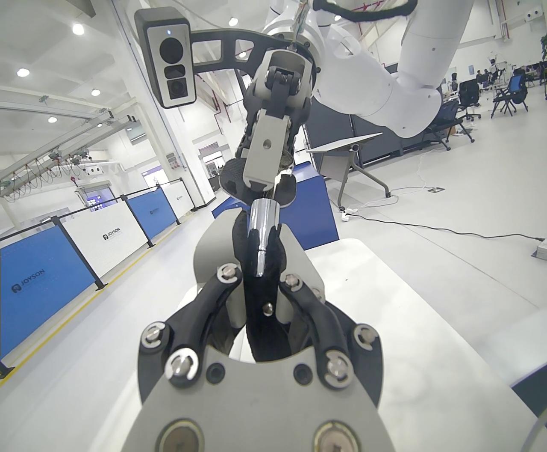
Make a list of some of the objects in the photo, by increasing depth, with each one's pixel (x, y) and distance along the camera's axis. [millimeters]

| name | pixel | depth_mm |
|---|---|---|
| blue barrier panel | [310, 217] | 692 |
| white folding table | [338, 157] | 2528 |
| black office chair | [445, 119] | 3322 |
| white barrier panel | [106, 236] | 3366 |
| black office chair | [469, 91] | 3521 |
| blue barrier panel | [153, 210] | 4789 |
| white barrier panel | [176, 194] | 5930 |

